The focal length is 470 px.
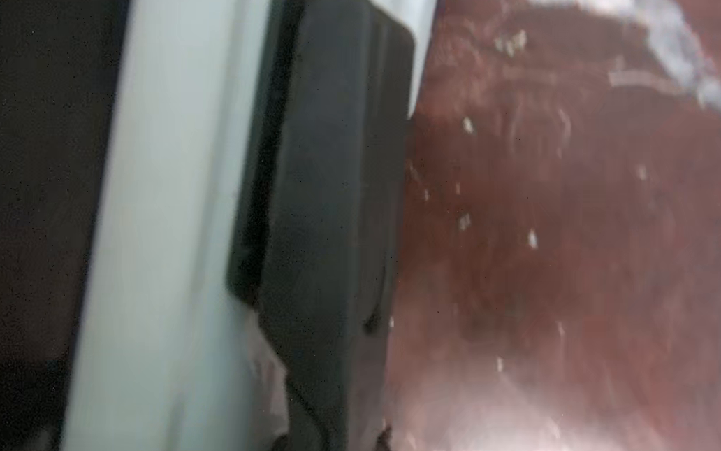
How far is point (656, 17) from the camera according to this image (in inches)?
4.49

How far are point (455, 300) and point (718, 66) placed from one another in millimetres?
81

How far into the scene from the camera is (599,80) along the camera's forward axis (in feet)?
0.394

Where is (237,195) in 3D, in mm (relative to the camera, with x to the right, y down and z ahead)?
(-19, -4, 69)

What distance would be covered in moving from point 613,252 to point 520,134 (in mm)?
35

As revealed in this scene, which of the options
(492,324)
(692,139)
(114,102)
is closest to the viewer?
(114,102)

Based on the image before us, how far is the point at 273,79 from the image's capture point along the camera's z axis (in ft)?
0.229

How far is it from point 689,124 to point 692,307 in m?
0.040

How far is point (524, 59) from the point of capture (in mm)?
126

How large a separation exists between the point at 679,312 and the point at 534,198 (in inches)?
1.57

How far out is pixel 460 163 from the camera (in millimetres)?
136

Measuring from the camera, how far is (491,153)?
132 mm

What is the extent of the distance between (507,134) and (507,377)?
6.2 cm

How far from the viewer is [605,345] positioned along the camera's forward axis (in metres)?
0.125

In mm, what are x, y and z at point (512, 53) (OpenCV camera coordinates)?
(40, -43, 127)

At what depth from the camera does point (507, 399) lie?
5.34 inches

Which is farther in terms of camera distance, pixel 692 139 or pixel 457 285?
pixel 457 285

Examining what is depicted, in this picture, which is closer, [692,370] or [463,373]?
[692,370]

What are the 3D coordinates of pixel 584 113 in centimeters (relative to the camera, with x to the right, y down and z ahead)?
(5.6, -2.7, 12.2)

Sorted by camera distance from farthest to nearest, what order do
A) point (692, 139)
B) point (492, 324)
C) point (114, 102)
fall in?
point (492, 324), point (692, 139), point (114, 102)

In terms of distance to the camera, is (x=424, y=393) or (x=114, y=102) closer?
(x=114, y=102)

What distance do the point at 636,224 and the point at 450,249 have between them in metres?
0.046

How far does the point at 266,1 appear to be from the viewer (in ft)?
0.218
